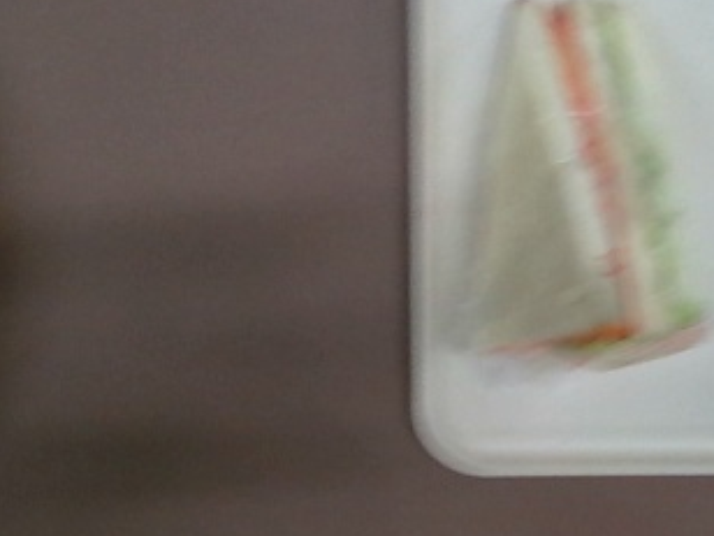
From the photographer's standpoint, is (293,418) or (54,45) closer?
(54,45)

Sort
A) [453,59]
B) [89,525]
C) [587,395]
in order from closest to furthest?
[453,59] < [587,395] < [89,525]

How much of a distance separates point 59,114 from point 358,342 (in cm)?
16.2

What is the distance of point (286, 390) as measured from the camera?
0.409 metres

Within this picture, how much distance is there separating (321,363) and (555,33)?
170 millimetres

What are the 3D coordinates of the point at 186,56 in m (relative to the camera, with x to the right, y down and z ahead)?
(-0.071, -0.087, 0.378)

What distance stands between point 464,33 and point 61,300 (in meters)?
0.210

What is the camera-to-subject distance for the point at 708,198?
14.93 inches

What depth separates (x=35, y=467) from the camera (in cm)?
42.3

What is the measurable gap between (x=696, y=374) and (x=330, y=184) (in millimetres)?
181

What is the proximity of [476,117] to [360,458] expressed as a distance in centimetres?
16.2

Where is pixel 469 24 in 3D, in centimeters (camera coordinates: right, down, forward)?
(4.5, -9.7, 36.8)

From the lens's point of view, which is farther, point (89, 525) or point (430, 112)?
point (89, 525)

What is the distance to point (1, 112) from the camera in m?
0.385

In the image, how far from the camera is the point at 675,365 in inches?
15.60

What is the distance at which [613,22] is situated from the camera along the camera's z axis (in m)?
0.366

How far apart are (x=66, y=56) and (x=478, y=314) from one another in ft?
0.675

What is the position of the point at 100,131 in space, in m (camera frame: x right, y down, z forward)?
(-0.109, -0.058, 0.386)

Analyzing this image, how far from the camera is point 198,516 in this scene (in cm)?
42.5

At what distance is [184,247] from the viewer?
396 mm

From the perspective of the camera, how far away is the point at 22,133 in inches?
15.24

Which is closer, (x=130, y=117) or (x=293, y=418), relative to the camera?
(x=130, y=117)

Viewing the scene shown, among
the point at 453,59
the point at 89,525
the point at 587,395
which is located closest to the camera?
the point at 453,59
